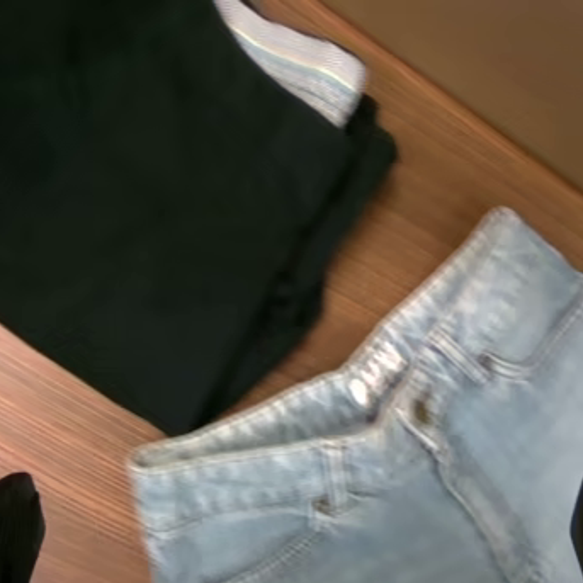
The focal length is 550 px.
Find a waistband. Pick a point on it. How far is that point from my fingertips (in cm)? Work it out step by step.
Where the fingertips would meet: pixel (306, 502), depth ~ 9.5 cm
Waistband: pixel (328, 442), depth ~ 31.4 cm
Ahead = object depth - fingertip depth = 31.4 - 9.5 = 21.9 cm
Right of the fingertips ~ 1.0 cm
Down from the fingertips ~ 4.3 cm
Distance = sqrt(ahead**2 + right**2 + down**2) = sqrt(21.9**2 + 1.0**2 + 4.3**2) = 22.3 cm
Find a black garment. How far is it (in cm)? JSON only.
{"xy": [63, 141], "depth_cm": 32.5}
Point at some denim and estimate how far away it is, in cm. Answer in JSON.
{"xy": [373, 495], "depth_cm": 33.3}
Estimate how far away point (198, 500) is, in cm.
30.4
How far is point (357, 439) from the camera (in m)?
0.318
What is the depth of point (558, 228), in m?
0.433
